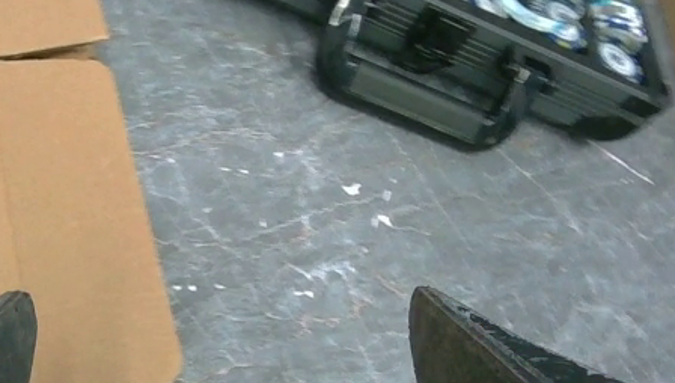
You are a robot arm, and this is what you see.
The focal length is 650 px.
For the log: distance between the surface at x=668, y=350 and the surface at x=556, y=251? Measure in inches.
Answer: Approximately 3.4 in.
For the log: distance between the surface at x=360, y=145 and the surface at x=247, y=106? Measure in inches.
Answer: Approximately 2.9 in.
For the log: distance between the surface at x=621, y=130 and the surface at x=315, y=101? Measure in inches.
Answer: Approximately 8.5 in.
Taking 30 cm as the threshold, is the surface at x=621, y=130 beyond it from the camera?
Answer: Yep.
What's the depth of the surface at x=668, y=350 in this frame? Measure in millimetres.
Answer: Approximately 423 mm.
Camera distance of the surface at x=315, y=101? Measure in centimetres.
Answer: Approximately 40.1 cm.
